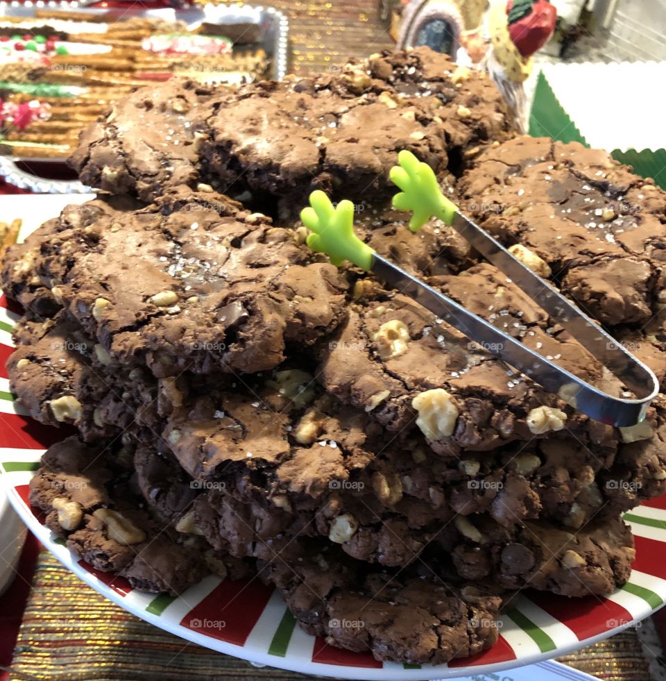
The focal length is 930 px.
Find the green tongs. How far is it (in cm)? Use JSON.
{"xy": [470, 323], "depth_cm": 24.8}
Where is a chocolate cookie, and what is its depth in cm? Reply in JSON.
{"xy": [351, 127], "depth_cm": 28.7}
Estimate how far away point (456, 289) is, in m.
0.265
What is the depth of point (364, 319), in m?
0.260
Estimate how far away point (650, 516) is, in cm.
28.4
